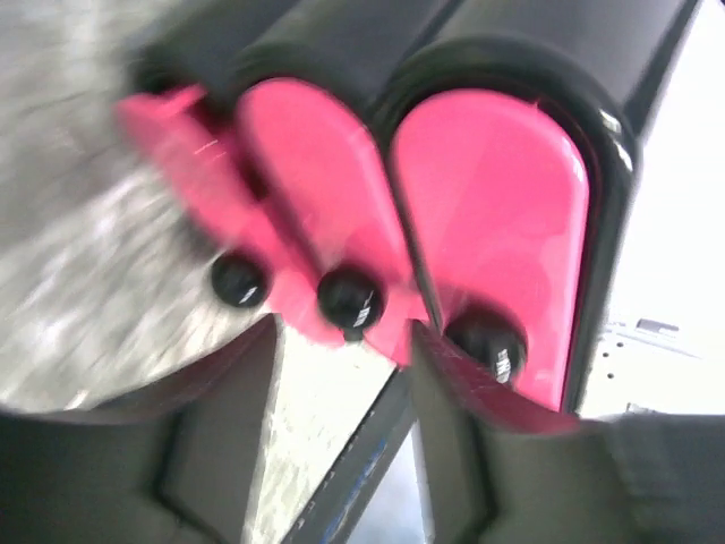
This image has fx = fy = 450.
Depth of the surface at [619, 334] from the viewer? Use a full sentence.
The distance from the camera to the surface at [619, 334] is 81 centimeters.
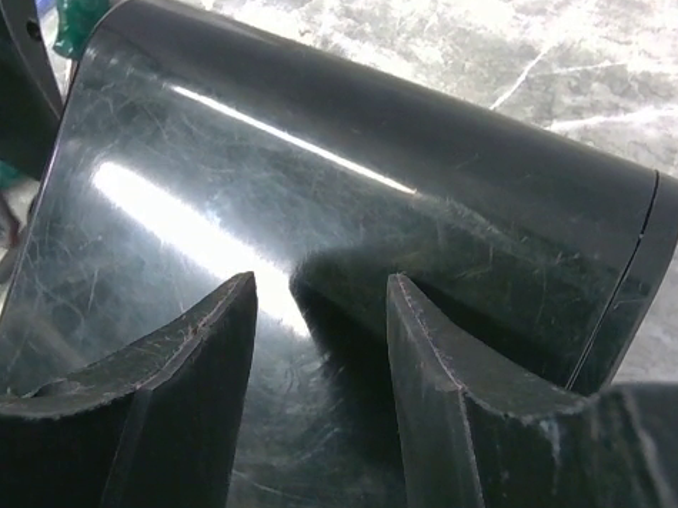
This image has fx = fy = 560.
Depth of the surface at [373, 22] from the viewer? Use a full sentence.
The distance from the camera to the surface at [373, 22] is 34 centimeters.
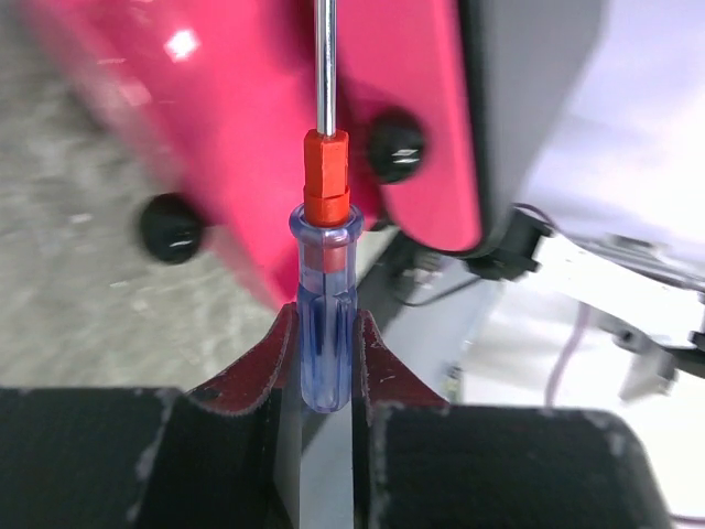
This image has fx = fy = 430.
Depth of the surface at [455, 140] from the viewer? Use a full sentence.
The distance from the camera to the surface at [455, 140] is 17 centimeters.
